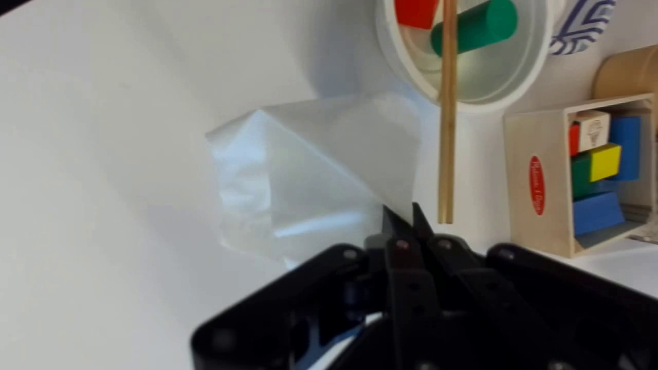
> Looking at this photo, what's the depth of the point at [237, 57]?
Approx. 262 mm.
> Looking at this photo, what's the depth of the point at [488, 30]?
Approx. 277 mm.
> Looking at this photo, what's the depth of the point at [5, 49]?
Approx. 211 mm.
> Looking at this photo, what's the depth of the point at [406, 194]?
Approx. 168 mm.
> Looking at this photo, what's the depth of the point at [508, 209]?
Approx. 393 mm.
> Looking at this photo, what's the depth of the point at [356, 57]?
Approx. 298 mm.
